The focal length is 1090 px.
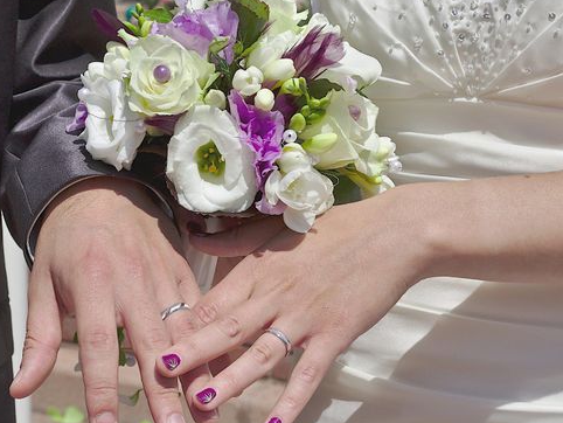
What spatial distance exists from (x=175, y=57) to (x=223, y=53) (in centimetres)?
8

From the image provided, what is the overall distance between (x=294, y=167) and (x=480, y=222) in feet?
0.84

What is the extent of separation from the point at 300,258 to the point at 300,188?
3.5 inches

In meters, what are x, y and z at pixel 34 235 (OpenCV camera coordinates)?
(-0.36, 0.04, 1.61)

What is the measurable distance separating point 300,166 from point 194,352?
0.27 m

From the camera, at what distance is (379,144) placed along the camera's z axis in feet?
5.07

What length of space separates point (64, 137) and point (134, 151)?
22cm

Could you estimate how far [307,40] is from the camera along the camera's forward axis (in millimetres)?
1460

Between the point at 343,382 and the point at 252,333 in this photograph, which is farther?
the point at 343,382

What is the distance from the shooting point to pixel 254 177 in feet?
4.59

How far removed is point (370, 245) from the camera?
1399 millimetres

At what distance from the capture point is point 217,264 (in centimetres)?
180

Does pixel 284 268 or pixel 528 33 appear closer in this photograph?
pixel 284 268

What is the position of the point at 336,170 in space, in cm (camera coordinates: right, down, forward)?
(8, -6, 153)

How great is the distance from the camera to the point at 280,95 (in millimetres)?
1438

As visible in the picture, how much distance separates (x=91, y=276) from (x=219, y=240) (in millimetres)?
175

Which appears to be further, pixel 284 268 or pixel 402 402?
pixel 402 402

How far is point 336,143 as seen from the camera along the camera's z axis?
1450mm

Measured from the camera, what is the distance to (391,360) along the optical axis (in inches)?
70.6

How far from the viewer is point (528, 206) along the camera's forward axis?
144 centimetres

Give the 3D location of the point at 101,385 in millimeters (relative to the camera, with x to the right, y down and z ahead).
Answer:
(-217, 209, 1317)
